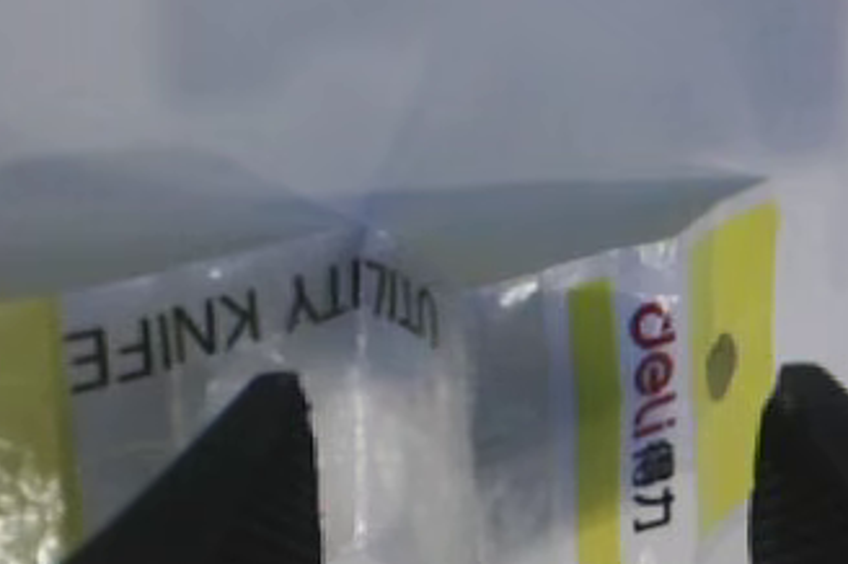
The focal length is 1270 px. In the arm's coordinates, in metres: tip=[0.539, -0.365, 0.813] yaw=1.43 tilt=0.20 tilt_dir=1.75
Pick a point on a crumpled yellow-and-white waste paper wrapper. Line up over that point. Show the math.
Crumpled yellow-and-white waste paper wrapper: pixel (489, 397)
Going straight down, the gripper lands at: (527, 400)
Gap right in the image ≈ -0.004 m
Gap up in the image ≈ 0.000 m
Image right, in the arm's axes = (cos(yaw), sin(yaw)) = (cos(1.43), sin(1.43)) = (0.140, 0.990)
Image up, in the arm's axes = (-sin(yaw), cos(yaw)) = (-0.990, 0.140)
Move = gap right × image right + gap up × image up = -0.004 × (0.140, 0.990) + 0.000 × (-0.990, 0.140) = (-0.001, -0.004) m
New position = tip + move = (0.539, -0.365) + (-0.001, -0.004) = (0.538, -0.369) m
Distance to move = √((-0.001)² + (-0.004)²) = 0.004 m
Already lined up (within 0.02 m)? 0.004 < 0.02, so yes
